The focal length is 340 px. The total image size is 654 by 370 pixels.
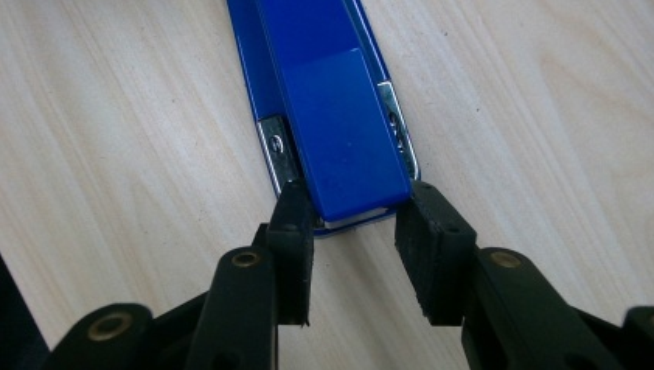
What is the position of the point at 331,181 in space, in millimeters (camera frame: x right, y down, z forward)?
(1, -1, 84)

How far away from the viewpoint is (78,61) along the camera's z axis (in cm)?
14.7

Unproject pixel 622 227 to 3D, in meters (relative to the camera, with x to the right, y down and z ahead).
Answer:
(0.121, 0.018, 0.138)

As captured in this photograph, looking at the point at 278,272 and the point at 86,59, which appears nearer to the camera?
the point at 278,272

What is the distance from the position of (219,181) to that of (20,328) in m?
0.124

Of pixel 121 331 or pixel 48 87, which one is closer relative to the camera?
pixel 121 331

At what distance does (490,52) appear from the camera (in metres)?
0.142

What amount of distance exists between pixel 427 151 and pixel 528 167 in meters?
0.042

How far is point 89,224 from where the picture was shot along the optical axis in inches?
5.68

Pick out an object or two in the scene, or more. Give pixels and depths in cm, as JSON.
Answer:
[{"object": "stapler", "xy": [333, 115], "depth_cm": 8.5}]

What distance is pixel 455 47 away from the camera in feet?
0.469

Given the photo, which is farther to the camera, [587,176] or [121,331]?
[587,176]

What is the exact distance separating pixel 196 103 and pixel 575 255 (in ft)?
0.561

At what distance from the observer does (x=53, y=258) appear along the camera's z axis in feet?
0.474

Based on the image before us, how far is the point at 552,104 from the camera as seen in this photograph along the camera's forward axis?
141 millimetres

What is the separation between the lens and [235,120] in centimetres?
14.4

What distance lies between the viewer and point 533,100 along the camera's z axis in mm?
141

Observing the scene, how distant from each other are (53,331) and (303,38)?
160mm
